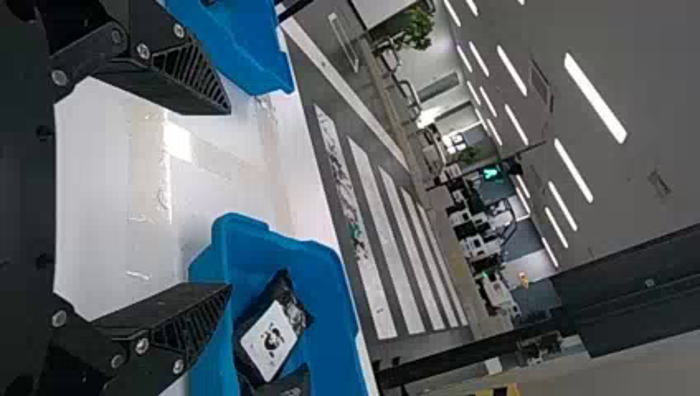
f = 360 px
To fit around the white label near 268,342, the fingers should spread 5.8 cm.
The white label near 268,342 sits 37.7 cm from the camera.
